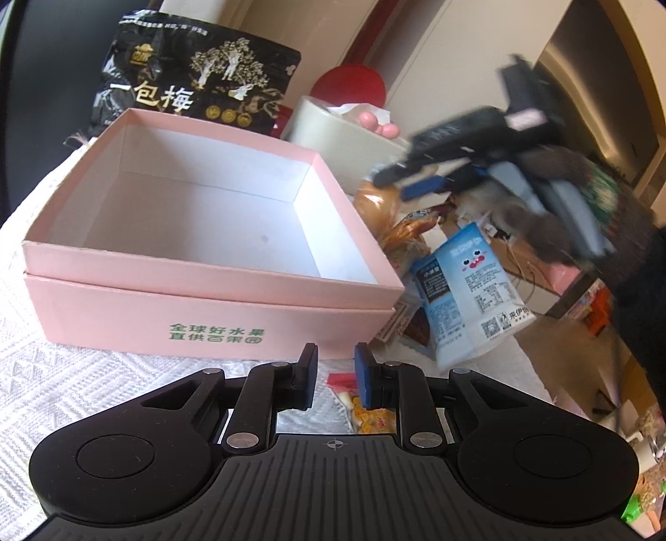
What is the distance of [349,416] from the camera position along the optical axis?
176mm

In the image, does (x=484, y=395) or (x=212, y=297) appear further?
(x=212, y=297)

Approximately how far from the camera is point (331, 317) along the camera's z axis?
16.4 cm

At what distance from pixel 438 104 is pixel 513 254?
1.32 m

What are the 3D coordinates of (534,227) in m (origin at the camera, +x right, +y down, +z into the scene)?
(0.146, -0.035, 0.192)

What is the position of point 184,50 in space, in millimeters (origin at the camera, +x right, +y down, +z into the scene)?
(-170, -257, 256)

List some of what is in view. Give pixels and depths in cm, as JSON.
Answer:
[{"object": "pink box", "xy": [200, 232], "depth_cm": 23.3}]

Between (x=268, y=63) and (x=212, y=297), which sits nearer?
(x=212, y=297)

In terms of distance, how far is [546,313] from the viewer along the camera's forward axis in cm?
212.7

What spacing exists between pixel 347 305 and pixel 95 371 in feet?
0.46

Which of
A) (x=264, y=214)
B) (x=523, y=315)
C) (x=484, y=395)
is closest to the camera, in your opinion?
(x=484, y=395)

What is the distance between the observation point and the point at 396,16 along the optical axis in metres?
0.88

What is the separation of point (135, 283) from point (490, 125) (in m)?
0.23

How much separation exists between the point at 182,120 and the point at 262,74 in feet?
0.46

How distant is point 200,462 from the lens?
50 millimetres

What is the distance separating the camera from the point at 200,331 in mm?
141

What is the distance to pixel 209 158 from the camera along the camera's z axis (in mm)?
265

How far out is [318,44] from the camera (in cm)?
63.5
